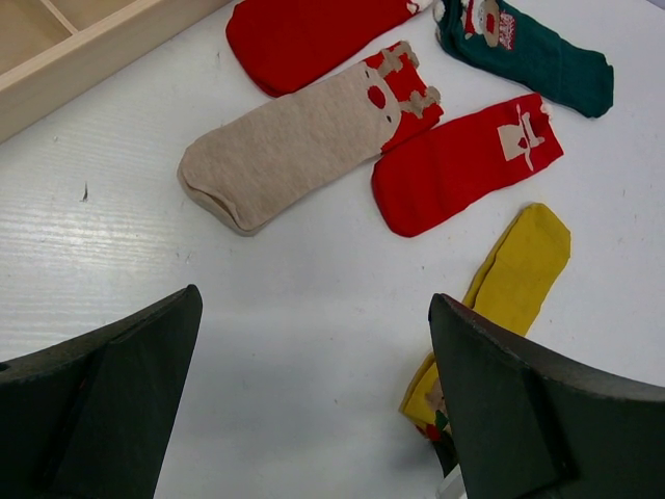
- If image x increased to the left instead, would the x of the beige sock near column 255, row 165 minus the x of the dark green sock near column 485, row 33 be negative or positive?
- positive
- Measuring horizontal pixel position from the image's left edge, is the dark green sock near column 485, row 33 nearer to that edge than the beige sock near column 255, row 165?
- no
